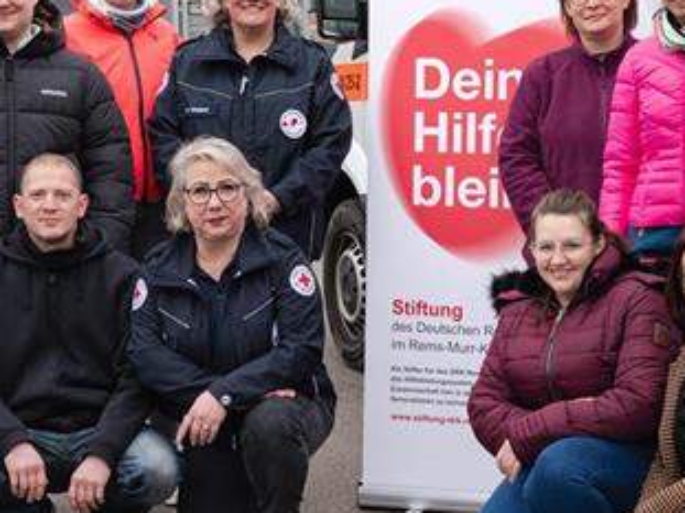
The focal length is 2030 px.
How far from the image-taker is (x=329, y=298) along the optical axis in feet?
30.7

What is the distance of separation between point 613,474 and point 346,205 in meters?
4.20

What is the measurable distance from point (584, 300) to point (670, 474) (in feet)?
1.81

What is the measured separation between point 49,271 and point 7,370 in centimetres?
32

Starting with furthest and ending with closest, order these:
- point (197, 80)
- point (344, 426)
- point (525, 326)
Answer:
point (344, 426) → point (197, 80) → point (525, 326)

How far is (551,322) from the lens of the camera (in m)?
5.31

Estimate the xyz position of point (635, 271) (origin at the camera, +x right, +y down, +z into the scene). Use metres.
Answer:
(0.77, 0.04, 5.30)

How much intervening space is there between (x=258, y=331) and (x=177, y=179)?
506 mm

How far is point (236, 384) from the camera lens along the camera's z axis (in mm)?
5860

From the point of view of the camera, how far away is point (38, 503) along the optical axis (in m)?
6.05

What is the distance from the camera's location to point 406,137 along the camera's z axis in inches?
264

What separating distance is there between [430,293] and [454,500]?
0.69m

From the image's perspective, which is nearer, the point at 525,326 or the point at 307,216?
the point at 525,326

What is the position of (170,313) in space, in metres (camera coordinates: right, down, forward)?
(-0.50, 0.17, 5.96)

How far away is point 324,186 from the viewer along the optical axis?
6433mm

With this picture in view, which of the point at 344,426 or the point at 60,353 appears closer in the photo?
the point at 60,353

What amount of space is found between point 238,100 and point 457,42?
0.76 meters

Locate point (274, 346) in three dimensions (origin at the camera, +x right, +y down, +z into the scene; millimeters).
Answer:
(-200, 264, 5967)

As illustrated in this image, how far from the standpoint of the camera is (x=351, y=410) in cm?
856

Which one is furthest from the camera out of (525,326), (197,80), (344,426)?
(344,426)

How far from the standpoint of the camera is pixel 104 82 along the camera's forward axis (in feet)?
20.8

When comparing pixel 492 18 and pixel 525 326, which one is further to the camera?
pixel 492 18

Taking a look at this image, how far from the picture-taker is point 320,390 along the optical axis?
20.0ft
